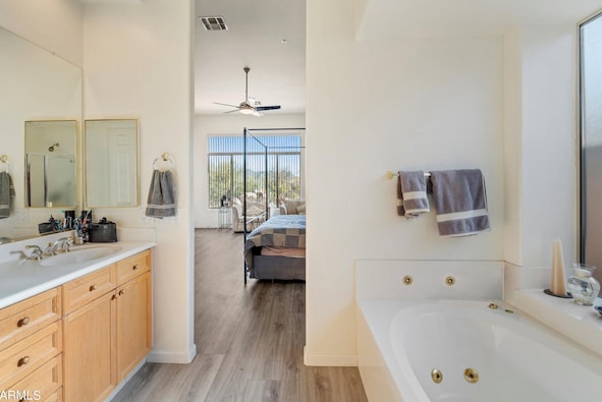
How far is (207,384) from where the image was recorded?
1.81 meters

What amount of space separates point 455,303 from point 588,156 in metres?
1.22

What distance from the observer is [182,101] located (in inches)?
79.7

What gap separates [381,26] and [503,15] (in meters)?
0.71

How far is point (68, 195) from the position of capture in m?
1.97

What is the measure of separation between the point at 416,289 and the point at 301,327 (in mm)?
1119

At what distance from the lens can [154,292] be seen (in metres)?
2.05

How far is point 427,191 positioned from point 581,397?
1203mm

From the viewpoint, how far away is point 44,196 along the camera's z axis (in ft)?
5.93

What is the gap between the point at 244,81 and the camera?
5285 mm

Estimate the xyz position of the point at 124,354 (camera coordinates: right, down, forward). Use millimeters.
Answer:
(-1088, 947, 1715)

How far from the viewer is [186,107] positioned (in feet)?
6.64

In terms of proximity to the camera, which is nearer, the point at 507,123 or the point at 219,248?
the point at 507,123

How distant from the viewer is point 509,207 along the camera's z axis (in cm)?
194

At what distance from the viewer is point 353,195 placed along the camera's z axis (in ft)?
6.62

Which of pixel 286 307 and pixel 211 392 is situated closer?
pixel 211 392

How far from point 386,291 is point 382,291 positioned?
3 centimetres

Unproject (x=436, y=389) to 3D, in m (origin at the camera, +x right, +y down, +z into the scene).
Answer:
(0.73, 1.02, 1.56)

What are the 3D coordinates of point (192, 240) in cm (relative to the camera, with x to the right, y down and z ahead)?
(-83, 30, 211)

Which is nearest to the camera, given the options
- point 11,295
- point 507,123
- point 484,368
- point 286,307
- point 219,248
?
point 11,295

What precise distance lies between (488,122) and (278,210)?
4.73m

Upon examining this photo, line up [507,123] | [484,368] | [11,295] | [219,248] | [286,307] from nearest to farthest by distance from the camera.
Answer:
1. [11,295]
2. [484,368]
3. [507,123]
4. [286,307]
5. [219,248]

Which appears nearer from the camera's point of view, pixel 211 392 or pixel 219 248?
pixel 211 392
